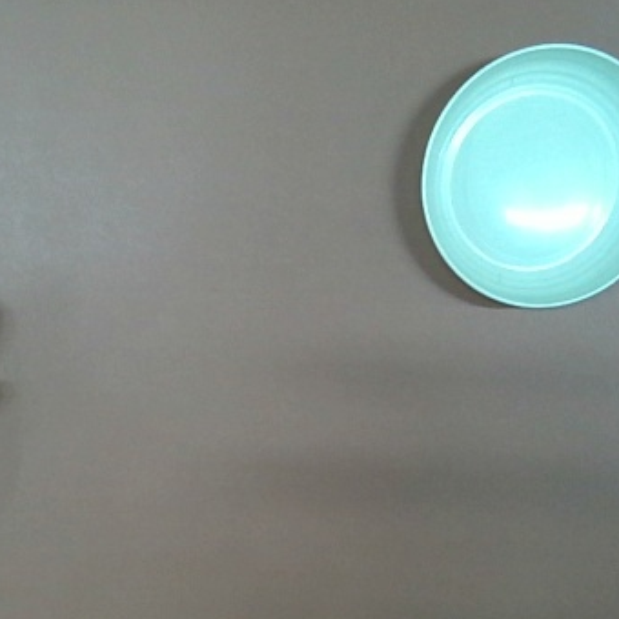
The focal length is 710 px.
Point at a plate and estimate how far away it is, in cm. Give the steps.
Pixel: (548, 173)
Edges: (548, 44), (548, 306)
Span in pixels = 306 - 44 = 262 px
Physical span ≈ 19.8 cm
Distance = focal length * physical span / span in pixels = 710 * 19.8 / 262 = 53.7 cm
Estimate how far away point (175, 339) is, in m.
0.591
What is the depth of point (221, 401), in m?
0.600
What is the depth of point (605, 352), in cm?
59.6
